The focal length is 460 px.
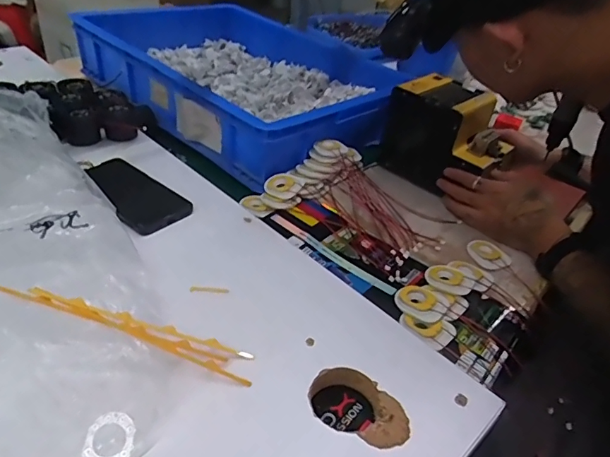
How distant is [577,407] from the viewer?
0.550 meters

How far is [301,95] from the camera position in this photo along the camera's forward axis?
946 mm

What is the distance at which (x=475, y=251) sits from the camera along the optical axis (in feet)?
2.056

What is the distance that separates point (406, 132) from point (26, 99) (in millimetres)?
558

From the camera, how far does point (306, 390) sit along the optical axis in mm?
399

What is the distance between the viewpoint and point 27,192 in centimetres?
52.6

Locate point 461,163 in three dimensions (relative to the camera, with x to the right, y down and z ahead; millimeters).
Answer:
(237, -98, 685)

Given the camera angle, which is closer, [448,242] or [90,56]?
[448,242]

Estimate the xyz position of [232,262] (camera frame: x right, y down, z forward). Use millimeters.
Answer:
(-82, 38, 524)

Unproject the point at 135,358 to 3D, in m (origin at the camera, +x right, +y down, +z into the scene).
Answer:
(-0.134, 0.103, 0.370)

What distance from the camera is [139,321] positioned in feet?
1.310

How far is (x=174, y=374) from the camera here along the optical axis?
0.377 m

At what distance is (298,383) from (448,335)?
180 millimetres

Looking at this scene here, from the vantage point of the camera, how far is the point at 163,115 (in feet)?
2.749

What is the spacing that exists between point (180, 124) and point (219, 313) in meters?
0.459

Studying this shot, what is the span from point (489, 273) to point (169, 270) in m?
0.393

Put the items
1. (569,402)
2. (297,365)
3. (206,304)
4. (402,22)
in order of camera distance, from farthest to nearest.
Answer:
1. (402,22)
2. (569,402)
3. (206,304)
4. (297,365)

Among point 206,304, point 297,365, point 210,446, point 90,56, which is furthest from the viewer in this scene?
point 90,56

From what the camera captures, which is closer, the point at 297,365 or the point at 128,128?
the point at 297,365

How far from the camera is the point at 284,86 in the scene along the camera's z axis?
97.1 cm

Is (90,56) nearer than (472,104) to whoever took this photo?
No

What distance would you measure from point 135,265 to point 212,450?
200 mm

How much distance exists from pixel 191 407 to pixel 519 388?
1.396 ft
